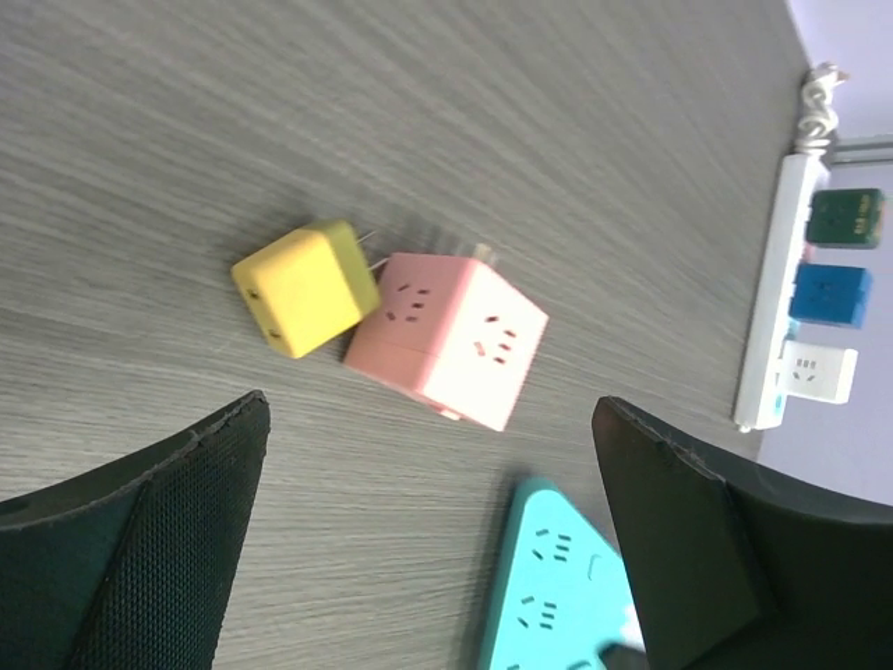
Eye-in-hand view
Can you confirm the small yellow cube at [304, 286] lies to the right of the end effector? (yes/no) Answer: no
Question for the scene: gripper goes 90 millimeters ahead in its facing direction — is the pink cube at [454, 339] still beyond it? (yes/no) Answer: no
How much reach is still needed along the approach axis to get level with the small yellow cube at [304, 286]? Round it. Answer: around 6 centimeters
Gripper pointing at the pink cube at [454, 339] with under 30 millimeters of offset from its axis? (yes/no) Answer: no
